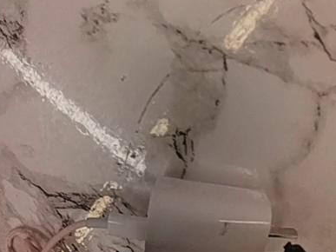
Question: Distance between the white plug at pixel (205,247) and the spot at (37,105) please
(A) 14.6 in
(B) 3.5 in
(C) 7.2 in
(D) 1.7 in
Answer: (B)

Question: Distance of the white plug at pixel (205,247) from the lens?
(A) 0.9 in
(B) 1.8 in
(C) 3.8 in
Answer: (C)

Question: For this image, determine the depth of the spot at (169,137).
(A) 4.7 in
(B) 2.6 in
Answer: (A)

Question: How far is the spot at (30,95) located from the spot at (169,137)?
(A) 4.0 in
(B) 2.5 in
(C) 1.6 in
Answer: (B)

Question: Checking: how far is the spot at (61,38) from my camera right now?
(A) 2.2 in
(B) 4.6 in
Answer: (B)

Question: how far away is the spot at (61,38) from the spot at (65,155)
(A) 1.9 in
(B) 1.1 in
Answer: (A)

